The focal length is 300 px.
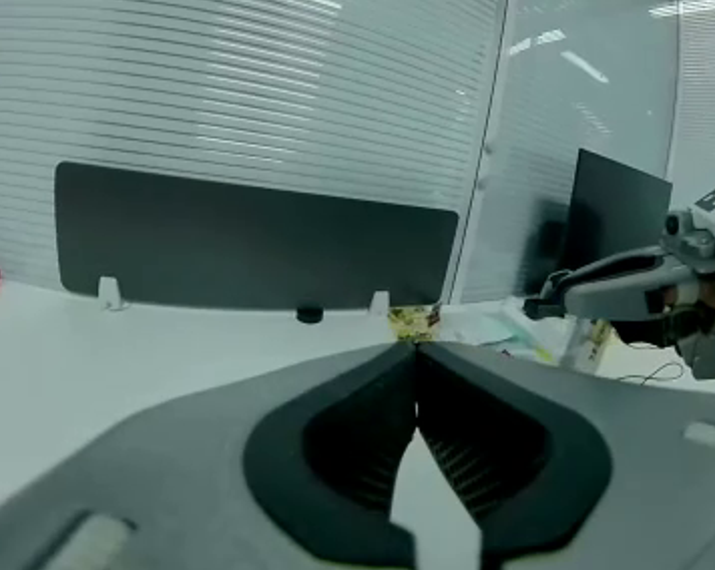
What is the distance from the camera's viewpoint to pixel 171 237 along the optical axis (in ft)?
1.71

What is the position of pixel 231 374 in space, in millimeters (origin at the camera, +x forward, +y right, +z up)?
(476, -192, -141)

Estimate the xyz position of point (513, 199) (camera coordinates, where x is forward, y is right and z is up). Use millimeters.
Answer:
(737, 427, 221)

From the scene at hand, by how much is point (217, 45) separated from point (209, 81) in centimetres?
6.9

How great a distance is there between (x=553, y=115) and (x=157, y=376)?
1.08 meters

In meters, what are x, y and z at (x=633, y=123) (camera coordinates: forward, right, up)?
(0.786, 1.113, 0.590)

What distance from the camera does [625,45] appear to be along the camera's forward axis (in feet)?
2.04

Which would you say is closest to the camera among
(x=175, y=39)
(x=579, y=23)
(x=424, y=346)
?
(x=424, y=346)

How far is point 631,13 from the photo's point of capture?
22.19 inches

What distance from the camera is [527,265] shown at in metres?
0.85

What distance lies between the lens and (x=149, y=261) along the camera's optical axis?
52.9 centimetres

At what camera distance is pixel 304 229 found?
0.58 m

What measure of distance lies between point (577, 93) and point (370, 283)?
87.1 cm

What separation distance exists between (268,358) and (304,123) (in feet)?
1.40

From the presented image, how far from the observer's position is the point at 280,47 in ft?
1.47

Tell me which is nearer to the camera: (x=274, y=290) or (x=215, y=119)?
(x=215, y=119)

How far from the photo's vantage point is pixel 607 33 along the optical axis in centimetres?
58.5

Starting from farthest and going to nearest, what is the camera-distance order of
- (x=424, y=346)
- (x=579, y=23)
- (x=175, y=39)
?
(x=579, y=23)
(x=175, y=39)
(x=424, y=346)

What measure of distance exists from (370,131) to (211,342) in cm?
49.8

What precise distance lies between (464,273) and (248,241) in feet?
1.76

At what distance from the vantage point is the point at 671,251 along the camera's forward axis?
6.80 inches

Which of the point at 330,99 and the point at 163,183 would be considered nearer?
the point at 163,183

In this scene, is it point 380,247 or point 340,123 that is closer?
point 340,123
